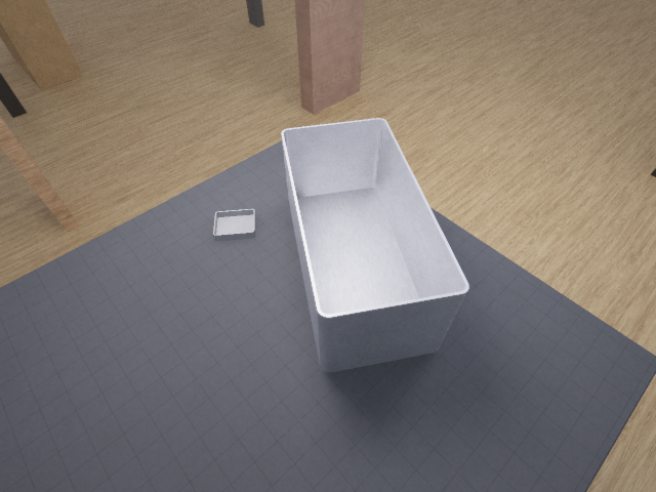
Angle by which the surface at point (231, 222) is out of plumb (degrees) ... 90
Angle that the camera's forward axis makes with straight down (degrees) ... 39
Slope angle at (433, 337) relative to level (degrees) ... 90
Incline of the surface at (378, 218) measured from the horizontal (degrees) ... 0
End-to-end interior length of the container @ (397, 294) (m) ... 0.339
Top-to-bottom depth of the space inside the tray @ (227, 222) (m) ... 0.014
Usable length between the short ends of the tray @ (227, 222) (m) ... 0.067
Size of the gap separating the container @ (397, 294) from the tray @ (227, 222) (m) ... 0.064
